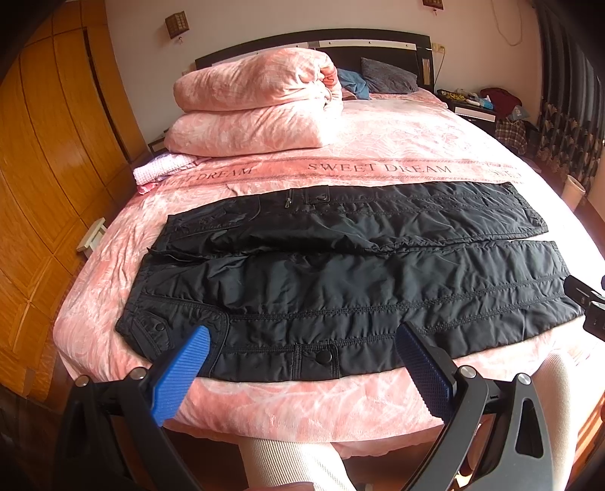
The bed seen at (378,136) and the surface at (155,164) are 855 mm apart.
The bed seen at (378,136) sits 729 mm from the camera.
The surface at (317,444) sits 211 mm from the camera.
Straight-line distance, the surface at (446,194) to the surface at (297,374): 462 mm.
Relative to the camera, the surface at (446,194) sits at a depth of 428 mm.
